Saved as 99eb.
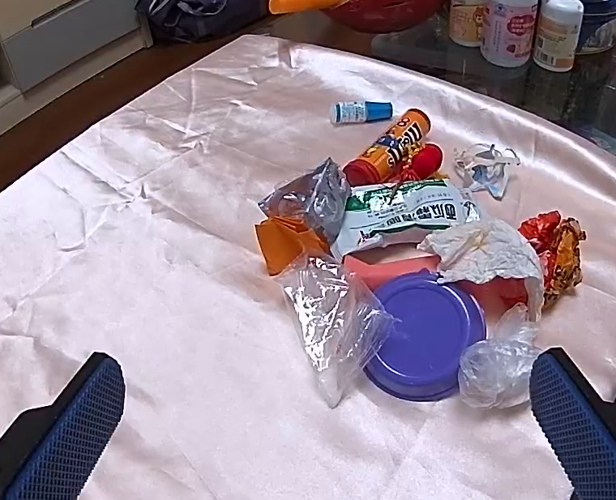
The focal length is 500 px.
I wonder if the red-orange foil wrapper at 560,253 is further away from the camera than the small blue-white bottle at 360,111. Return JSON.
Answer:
{"value": false}
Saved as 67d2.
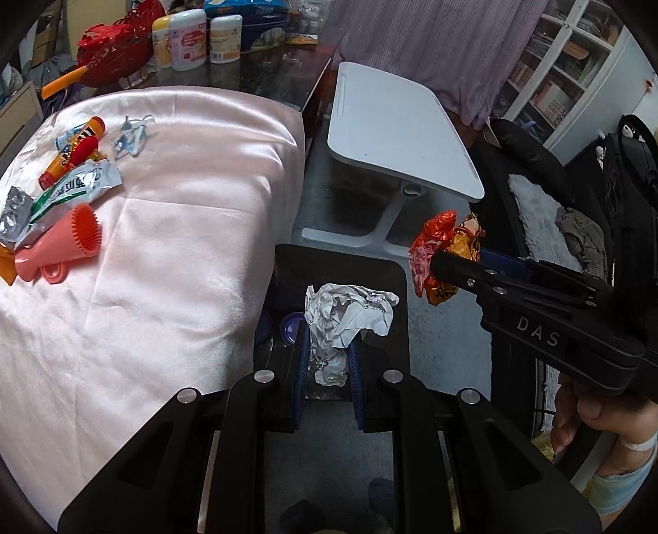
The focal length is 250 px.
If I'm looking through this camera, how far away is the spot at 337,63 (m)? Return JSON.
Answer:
{"value_m": 1.16}
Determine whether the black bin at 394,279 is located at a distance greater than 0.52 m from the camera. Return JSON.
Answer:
{"value": false}
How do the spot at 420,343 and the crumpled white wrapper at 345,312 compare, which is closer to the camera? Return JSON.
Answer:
{"value": "crumpled white wrapper at 345,312"}
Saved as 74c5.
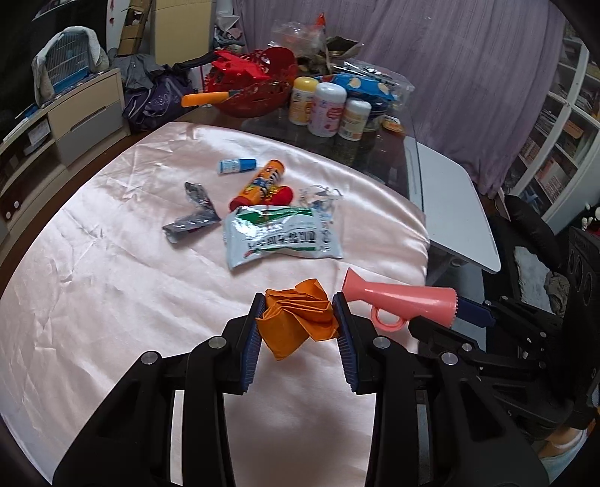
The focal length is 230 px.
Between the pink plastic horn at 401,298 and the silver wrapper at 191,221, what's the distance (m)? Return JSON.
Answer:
{"value_m": 0.21}
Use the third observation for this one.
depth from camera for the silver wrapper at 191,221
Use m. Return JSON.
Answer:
{"value_m": 0.23}
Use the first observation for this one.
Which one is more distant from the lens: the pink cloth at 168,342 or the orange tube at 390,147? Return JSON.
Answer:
{"value": "orange tube"}
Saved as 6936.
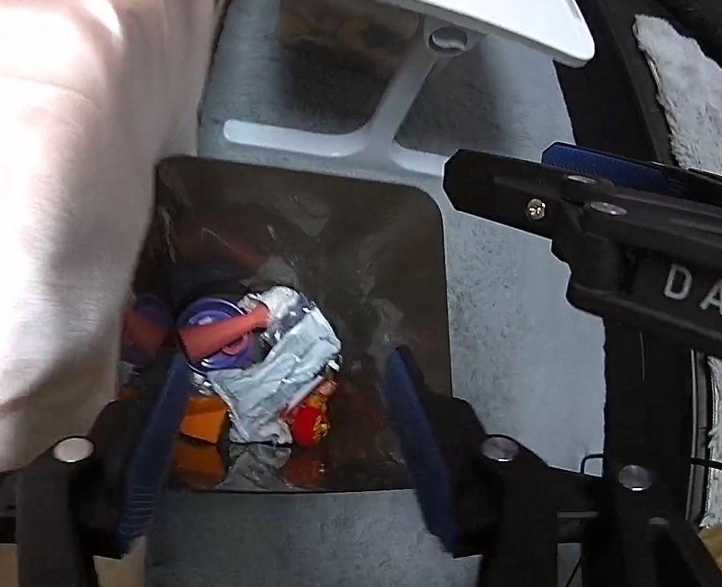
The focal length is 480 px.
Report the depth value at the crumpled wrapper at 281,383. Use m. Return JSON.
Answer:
{"value_m": 0.42}
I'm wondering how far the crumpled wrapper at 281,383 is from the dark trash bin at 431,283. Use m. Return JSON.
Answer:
{"value_m": 0.19}
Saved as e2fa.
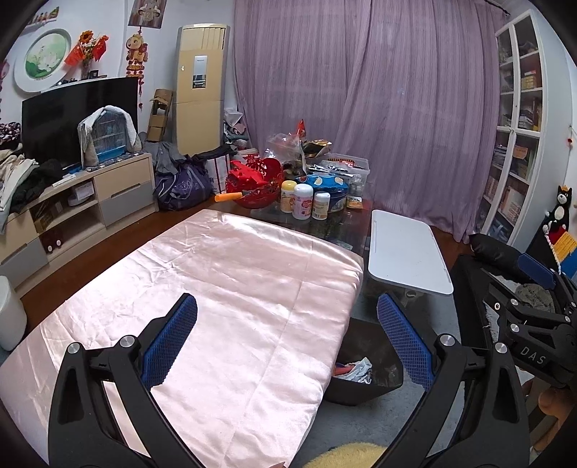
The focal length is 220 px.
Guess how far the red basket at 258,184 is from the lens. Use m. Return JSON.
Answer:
{"value_m": 0.70}
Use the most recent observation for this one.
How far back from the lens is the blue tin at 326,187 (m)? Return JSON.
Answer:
{"value_m": 0.69}
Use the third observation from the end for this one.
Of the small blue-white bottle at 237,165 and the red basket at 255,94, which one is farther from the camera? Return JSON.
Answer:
{"value": "red basket"}
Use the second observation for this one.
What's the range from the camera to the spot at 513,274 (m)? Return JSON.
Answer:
{"value_m": 0.15}
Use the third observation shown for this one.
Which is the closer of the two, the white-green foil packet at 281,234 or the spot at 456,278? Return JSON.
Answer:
{"value": "white-green foil packet at 281,234"}
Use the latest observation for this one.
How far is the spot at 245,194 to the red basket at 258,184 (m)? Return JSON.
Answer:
{"value_m": 0.05}
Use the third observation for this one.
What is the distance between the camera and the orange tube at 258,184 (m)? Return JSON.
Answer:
{"value_m": 0.26}
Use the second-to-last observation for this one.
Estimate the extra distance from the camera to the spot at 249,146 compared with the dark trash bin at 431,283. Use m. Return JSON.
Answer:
{"value_m": 0.23}
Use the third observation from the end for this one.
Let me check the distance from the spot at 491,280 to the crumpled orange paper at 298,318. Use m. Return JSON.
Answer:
{"value_m": 1.02}
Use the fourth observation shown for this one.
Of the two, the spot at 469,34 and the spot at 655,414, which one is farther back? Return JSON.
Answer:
{"value": "spot at 655,414"}
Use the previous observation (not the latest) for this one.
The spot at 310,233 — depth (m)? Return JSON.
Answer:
{"value_m": 0.35}
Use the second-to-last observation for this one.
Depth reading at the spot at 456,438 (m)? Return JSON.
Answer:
{"value_m": 0.09}
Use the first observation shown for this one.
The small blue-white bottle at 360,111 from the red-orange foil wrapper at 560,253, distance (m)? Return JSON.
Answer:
{"value_m": 0.23}
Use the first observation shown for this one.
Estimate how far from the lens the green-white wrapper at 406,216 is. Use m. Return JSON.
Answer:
{"value_m": 0.34}
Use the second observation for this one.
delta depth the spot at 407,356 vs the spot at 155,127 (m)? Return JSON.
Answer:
{"value_m": 0.12}
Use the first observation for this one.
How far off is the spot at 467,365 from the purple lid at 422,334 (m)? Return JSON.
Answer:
{"value_m": 0.04}
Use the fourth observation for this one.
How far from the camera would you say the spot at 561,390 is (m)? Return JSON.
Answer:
{"value_m": 0.60}
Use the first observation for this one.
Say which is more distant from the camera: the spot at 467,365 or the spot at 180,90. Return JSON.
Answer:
{"value": "spot at 180,90"}
